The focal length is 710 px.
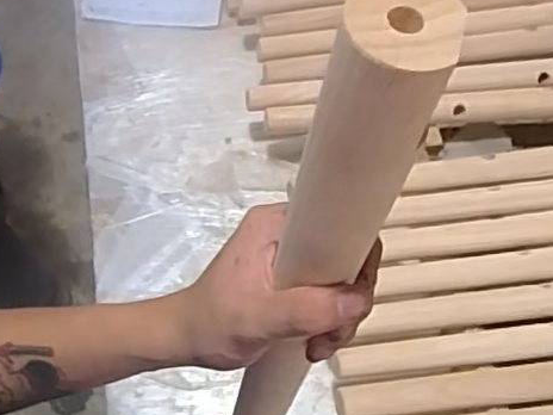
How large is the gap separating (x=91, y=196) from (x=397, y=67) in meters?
0.756

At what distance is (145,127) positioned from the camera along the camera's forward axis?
97.3 cm

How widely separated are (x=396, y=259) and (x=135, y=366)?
1.473ft

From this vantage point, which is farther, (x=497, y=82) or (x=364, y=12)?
(x=497, y=82)

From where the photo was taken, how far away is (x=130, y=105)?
992 mm

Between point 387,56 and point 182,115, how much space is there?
779mm

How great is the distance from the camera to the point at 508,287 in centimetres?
78.7

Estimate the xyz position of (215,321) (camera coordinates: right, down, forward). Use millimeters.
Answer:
(-32, 58, 360)

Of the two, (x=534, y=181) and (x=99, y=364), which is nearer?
(x=99, y=364)

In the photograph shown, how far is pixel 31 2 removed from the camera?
2.117 meters

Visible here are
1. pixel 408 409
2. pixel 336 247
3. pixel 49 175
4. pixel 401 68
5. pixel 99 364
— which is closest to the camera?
pixel 401 68

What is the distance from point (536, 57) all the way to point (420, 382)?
1.513 feet

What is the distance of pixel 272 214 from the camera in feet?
1.208

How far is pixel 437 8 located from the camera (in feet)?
0.780

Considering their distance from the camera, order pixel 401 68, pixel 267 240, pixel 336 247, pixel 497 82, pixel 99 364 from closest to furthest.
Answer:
pixel 401 68 → pixel 336 247 → pixel 267 240 → pixel 99 364 → pixel 497 82

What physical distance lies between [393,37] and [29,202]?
1726 millimetres

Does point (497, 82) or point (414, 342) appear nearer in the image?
point (414, 342)

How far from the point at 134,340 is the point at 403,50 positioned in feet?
0.801

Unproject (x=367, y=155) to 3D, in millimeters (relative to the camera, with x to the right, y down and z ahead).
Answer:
(31, -18, 254)

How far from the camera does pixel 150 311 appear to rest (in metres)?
0.403

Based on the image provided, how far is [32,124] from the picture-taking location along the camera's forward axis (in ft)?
6.128

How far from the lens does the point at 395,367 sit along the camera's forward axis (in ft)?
2.404

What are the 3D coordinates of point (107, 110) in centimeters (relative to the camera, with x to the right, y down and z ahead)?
(-24.0, -13.8, 99.1)
